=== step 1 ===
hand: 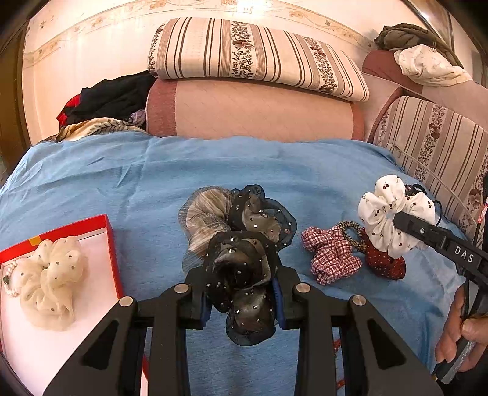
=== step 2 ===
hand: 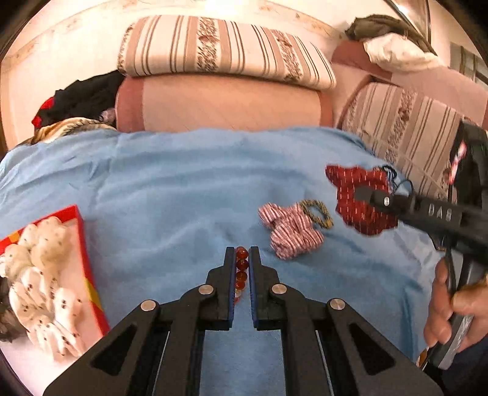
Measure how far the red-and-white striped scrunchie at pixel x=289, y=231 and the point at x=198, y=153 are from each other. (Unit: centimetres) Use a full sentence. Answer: A string stretched from the red-and-white striped scrunchie at pixel x=289, y=231 to the point at x=198, y=153 would measure 24 cm.
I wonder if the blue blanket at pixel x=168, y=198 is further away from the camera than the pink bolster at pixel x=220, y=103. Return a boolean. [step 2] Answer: False
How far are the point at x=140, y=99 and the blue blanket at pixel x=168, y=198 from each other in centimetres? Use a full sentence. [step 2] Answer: The distance of the point at x=140, y=99 from the blue blanket at pixel x=168, y=198 is about 40 cm.
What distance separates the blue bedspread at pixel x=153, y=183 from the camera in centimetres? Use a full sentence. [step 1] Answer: The camera is separated from the blue bedspread at pixel x=153, y=183 by 30 cm.
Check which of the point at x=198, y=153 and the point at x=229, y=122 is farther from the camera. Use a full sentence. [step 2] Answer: Of the point at x=198, y=153 and the point at x=229, y=122, the one farther from the camera is the point at x=229, y=122.
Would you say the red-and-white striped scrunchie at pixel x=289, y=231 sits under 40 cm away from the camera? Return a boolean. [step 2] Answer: True
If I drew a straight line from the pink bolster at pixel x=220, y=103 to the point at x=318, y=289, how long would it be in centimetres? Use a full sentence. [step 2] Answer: The real-world distance between the pink bolster at pixel x=220, y=103 and the point at x=318, y=289 is approximately 54 cm.
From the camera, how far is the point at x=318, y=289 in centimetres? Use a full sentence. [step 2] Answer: The point at x=318, y=289 lies at roughly 18 cm from the camera.
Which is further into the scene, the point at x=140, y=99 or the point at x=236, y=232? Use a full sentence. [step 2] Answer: Between the point at x=236, y=232 and the point at x=140, y=99, the one that lies farther from the camera is the point at x=140, y=99.
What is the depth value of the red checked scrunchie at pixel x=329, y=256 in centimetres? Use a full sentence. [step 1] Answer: The distance from the camera to the red checked scrunchie at pixel x=329, y=256 is 19 cm.
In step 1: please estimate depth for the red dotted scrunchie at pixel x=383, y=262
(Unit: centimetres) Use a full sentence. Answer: From the lens, the red dotted scrunchie at pixel x=383, y=262 is about 18 cm away.
